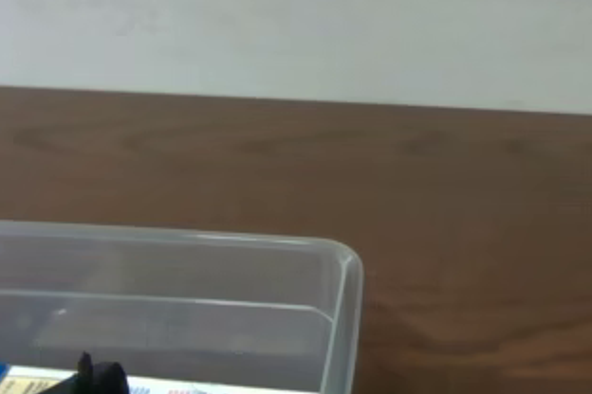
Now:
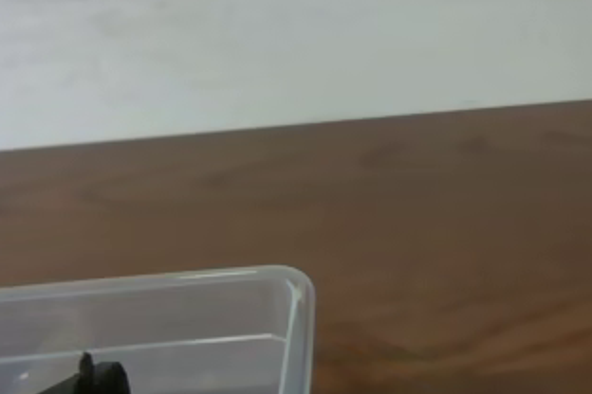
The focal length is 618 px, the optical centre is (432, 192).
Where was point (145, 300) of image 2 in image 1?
[191, 255]
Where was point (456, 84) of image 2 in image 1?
[505, 83]
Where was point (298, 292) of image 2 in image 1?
[348, 270]
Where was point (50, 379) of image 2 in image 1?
[85, 319]
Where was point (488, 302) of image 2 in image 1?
[519, 305]
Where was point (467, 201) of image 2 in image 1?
[506, 202]
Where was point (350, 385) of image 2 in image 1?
[374, 368]
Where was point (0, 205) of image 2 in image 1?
[45, 141]
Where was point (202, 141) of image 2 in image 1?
[246, 105]
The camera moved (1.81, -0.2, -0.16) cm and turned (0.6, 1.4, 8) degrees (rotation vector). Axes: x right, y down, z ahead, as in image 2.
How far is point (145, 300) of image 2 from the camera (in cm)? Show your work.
Same point in image 1: (191, 255)
Lens distortion: small
Without the rotation = (191, 255) rotated by (-0.6, -1.4, -8) degrees = (185, 297)
Disparity in x = 185 - 145 = 40 px
Pixels from centre = 185 - 432 = -247 px
Depth = (focal length × move right - pixels from centre × move ahead) / disparity = (618 × 1.81 - (-247) × (-0.16)) / 40 = (1118.58 - 39.52) / 40 = 1079.06 / 40 = 27.0 cm
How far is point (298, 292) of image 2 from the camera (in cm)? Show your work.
Same point in image 1: (348, 270)
Lens distortion: small
Without the rotation = (348, 270) rotated by (-0.6, -1.4, -8) degrees = (345, 289)
Disparity in x = 345 - 298 = 47 px
Pixels from centre = 345 - 432 = -87 px
Depth = (focal length × move right - pixels from centre × move ahead) / disparity = (618 × 1.81 - (-87) × (-0.16)) / 47 = (1118.58 - 13.92) / 47 = 1104.66 / 47 = 23.5 cm
